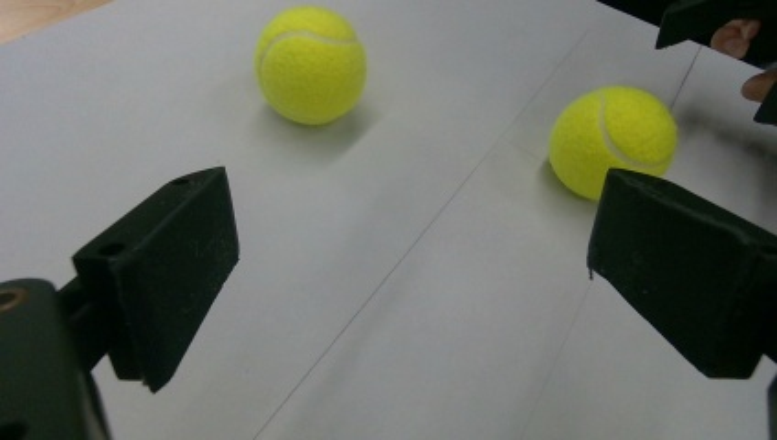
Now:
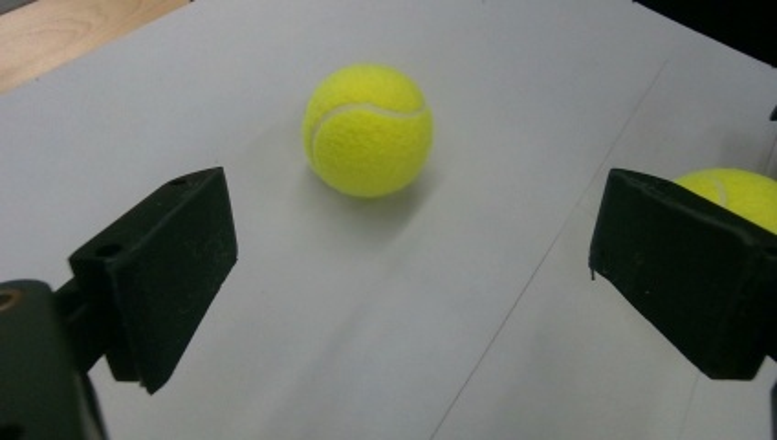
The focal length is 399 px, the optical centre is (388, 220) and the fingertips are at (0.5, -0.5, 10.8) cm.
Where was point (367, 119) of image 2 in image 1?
[303, 42]
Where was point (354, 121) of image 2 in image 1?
[293, 45]
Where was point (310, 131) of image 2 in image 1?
[259, 59]
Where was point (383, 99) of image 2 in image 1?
[318, 27]
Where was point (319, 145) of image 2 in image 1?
[266, 70]
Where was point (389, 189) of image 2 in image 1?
[332, 116]
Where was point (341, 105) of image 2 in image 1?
[283, 33]
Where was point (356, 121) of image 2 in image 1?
[294, 45]
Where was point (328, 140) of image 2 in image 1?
[273, 63]
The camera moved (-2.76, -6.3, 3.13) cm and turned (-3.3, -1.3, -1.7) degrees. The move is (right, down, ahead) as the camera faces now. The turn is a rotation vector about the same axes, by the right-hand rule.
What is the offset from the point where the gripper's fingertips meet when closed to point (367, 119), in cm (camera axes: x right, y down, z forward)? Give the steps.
In image 1: (303, 42)
Lens distortion: small
Without the rotation = (303, 42) rotated by (3.3, 1.3, 1.7) degrees = (316, 12)
Parallax in y = 12 - 119 = -107 px
Pixels from centre = 12 - 220 = -208 px
Depth = (focal length · move down - pixels from centre · move ahead) / parallax = (399 · (-6.3) - (-208) · 3.13) / (-107) = (-2513.7 - (-651.04)) / (-107) = -1862.66 / (-107) = 17.4 cm
Right of the camera = (x - centre x) · depth / focal length = (367 - 388) · 17.4 / 399 = -0.9 cm
Down from the camera = (y - centre y) · depth / focal length = (119 - 220) · 17.4 / 399 = -4.4 cm
Offset = (right, down, depth) - fingertips = (-0.9, -4.4, 17.4) - (0.5, -0.5, 10.8) = (-1.4, -3.9, 6.6) cm
Would closing now pinch that exact spot? no
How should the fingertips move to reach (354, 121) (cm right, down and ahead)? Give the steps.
In image 1: (293, 45)
Lens distortion: small
Without the rotation = (293, 45) rotated by (3.3, 1.3, 1.7) degrees = (306, 15)
Parallax in y = 15 - 121 = -106 px
Pixels from centre = 15 - 220 = -205 px
Depth = (focal length · move down - pixels from centre · move ahead) / parallax = (399 · (-6.3) - (-205) · 3.13) / (-106) = (-2513.7 - (-641.65)) / (-106) = -1872.05 / (-106) = 17.7 cm
Right of the camera = (x - centre x) · depth / focal length = (354 - 388) · 17.7 / 399 = -1.5 cm
Down from the camera = (y - centre y) · depth / focal length = (121 - 220) · 17.7 / 399 = -4.4 cm
Offset = (right, down, depth) - fingertips = (-1.5, -4.4, 17.7) - (0.5, -0.5, 10.8) = (-2.0, -3.9, 6.9) cm
Would closing now pinch that exact spot? no
